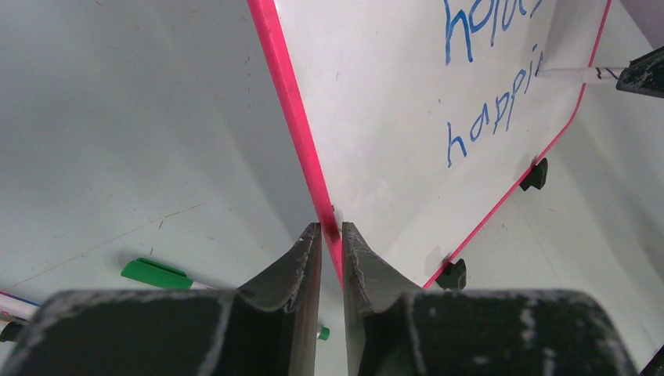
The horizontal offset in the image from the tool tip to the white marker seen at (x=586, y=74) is 19 cm to the right.
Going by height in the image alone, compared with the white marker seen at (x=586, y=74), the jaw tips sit lower.
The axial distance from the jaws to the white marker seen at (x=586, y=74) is 14 cm.
